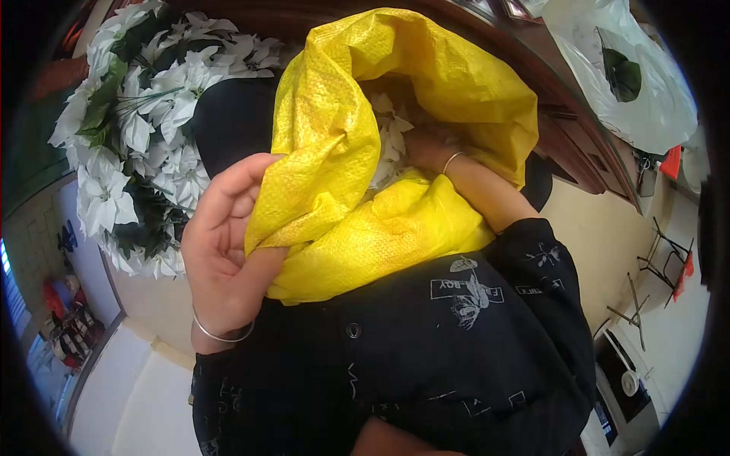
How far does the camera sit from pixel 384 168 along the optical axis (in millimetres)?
535

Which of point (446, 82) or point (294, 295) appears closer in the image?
point (294, 295)

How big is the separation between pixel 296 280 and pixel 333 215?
5.3 centimetres

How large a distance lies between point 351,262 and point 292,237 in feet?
0.17

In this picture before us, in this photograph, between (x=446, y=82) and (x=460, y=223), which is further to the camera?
(x=460, y=223)

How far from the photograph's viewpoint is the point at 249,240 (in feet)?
0.43

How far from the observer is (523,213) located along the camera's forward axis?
0.885ft

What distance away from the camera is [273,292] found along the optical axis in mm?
156

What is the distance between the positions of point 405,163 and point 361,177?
1.278ft

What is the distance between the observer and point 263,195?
12.1 cm

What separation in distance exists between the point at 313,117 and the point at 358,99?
0.03 metres

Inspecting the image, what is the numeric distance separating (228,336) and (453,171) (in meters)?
0.40

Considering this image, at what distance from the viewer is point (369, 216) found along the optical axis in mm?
197

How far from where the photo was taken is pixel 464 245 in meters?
0.31

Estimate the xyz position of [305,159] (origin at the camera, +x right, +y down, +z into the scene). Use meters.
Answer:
(-0.030, -0.040, 0.122)

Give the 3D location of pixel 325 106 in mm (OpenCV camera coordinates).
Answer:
(-21, -75, 124)

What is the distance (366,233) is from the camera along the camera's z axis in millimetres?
187

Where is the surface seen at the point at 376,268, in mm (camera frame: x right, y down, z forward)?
(13, 31, 193)

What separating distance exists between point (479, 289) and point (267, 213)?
6.71 inches

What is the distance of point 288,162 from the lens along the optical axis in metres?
0.12

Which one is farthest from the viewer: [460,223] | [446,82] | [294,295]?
[460,223]

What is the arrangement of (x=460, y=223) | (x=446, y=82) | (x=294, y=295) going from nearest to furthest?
1. (x=294, y=295)
2. (x=446, y=82)
3. (x=460, y=223)
